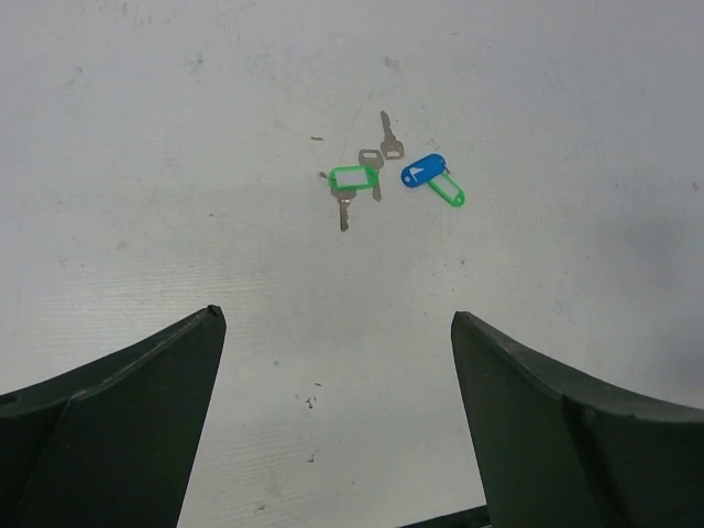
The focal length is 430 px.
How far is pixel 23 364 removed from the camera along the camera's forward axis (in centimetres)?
29.5

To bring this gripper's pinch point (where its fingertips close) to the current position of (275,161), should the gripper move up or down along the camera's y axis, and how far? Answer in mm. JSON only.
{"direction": "up", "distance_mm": 114}

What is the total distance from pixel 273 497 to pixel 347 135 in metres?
0.321

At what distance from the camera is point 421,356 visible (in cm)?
39.2

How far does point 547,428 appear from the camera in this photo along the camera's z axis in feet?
0.250

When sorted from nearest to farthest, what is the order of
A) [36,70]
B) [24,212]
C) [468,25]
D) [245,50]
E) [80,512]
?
[80,512] → [24,212] → [36,70] → [245,50] → [468,25]

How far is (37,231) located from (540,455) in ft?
1.184

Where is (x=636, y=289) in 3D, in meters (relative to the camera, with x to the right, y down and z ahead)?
(0.333, 0.024, 0.497)

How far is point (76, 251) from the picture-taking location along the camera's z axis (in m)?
0.321

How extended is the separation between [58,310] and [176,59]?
0.233 meters

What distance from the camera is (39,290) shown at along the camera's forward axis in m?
0.308

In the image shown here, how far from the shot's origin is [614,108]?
555 millimetres

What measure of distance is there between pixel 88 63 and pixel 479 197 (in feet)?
1.238

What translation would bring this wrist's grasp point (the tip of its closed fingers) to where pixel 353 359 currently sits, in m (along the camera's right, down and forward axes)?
(0.008, 0.060, 0.222)

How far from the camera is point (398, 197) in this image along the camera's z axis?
1.380 ft

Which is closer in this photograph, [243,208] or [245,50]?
[243,208]

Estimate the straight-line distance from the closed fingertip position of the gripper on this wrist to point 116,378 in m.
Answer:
0.076

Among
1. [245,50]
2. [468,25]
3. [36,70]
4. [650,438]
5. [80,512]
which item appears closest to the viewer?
[650,438]

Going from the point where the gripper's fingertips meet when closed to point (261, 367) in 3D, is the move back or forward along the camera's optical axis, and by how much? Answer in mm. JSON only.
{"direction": "forward", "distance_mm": 196}

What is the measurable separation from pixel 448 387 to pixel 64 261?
331 mm

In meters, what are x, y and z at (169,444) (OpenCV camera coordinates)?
(-0.045, 0.044, 0.108)

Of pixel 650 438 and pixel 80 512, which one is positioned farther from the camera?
pixel 80 512

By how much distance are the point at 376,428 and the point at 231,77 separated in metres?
0.337

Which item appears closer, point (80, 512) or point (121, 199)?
point (80, 512)

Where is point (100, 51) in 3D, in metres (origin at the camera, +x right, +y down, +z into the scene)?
(-0.209, -0.183, 0.359)

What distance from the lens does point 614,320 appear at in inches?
18.72

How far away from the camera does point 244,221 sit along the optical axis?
367 millimetres
